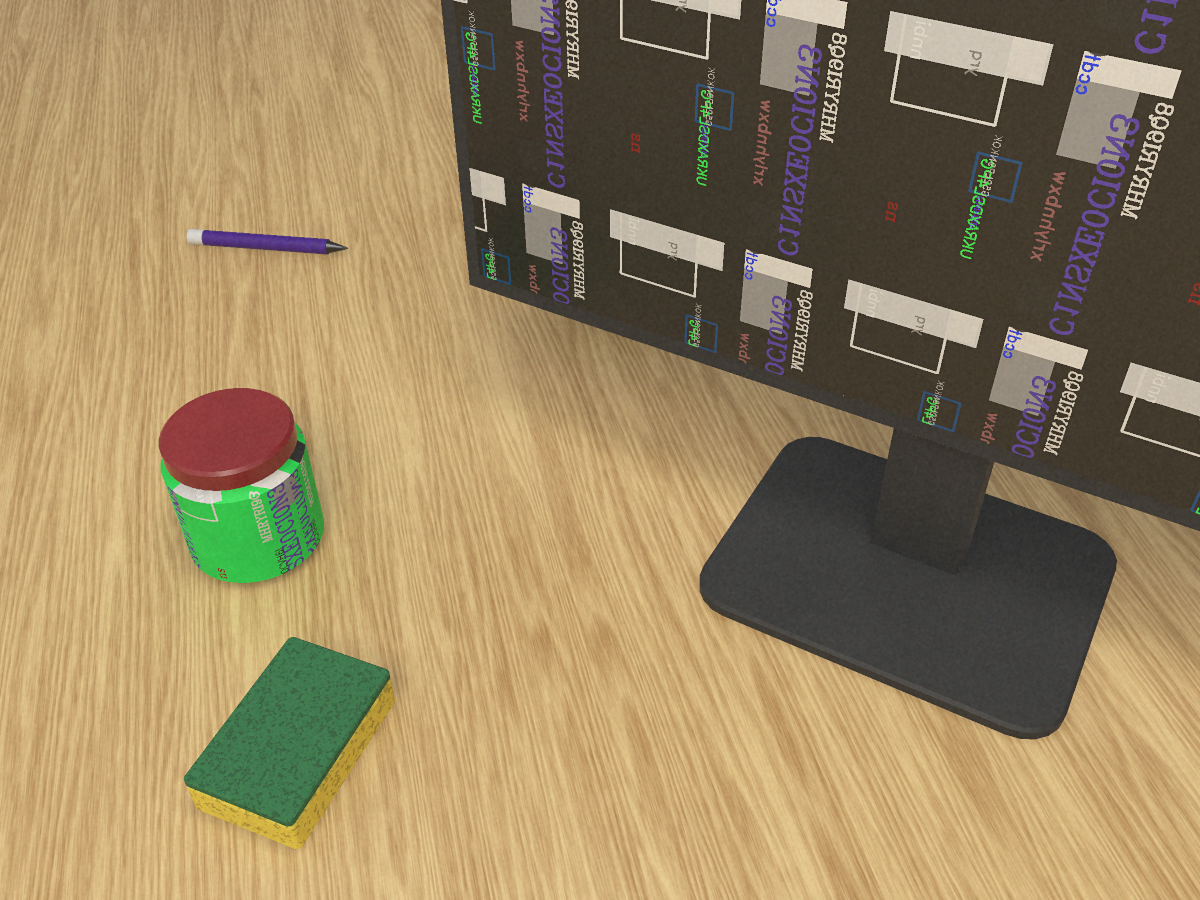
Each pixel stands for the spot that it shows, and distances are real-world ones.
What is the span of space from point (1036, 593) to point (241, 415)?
0.48 meters

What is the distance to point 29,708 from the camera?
67.7 centimetres

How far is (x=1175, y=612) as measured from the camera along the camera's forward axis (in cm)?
71.8

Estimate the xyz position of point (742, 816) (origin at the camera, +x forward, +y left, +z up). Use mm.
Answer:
(623, -74, -189)

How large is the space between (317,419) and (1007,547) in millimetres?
472

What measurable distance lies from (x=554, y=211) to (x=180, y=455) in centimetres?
25.6

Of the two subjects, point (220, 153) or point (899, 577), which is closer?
point (899, 577)

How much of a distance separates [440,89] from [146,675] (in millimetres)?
733

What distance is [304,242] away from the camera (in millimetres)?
1000

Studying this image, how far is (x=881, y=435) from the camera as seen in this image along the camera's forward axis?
836 mm

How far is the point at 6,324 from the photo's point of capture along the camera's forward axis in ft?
3.08

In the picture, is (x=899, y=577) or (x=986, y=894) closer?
(x=986, y=894)

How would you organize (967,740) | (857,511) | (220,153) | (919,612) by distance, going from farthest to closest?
1. (220,153)
2. (857,511)
3. (919,612)
4. (967,740)

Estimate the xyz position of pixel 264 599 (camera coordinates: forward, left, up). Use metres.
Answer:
(0.733, 0.204, -0.091)

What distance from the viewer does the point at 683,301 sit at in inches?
27.23

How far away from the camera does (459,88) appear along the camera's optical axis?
68.0cm

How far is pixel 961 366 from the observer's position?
62.3 cm
